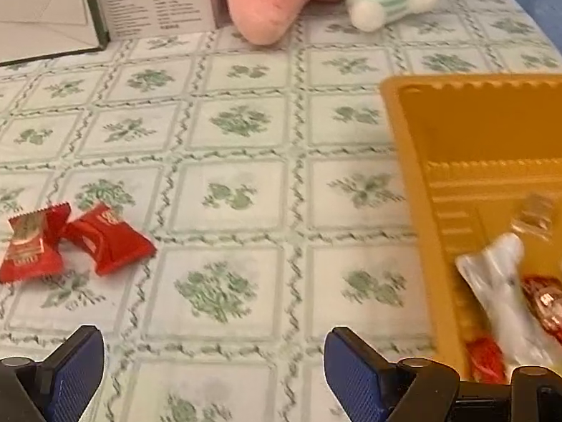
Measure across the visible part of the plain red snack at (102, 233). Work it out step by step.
True span ≈ 4.7 cm
Edge pixels: (84, 213), (129, 263)
Span in pixels = √((129 - 84)² + (263 - 213)²) = 67 px
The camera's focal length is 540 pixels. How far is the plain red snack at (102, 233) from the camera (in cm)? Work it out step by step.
Distance from the camera = focal length · true span / span in pixels = 540 · 4.7 / 67 = 37.9 cm
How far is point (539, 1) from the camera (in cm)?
68.1
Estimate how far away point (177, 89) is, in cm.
51.2
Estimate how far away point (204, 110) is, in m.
0.47
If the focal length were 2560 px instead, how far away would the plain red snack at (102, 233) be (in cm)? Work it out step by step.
Distance from the camera = focal length · true span / span in pixels = 2560 · 4.7 / 67 = 179.6 cm
